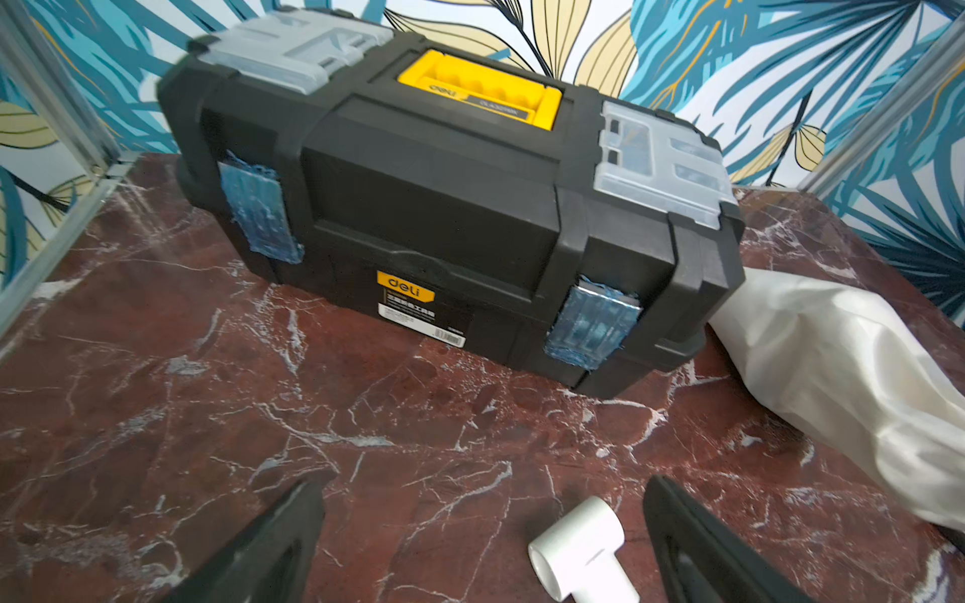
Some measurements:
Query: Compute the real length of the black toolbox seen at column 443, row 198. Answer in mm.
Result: 379 millimeters
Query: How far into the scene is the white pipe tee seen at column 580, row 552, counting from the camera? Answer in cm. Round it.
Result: 22 centimeters
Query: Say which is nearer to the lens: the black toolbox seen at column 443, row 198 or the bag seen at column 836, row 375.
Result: the black toolbox
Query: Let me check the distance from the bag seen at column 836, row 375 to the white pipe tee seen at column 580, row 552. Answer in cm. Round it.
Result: 24 centimeters
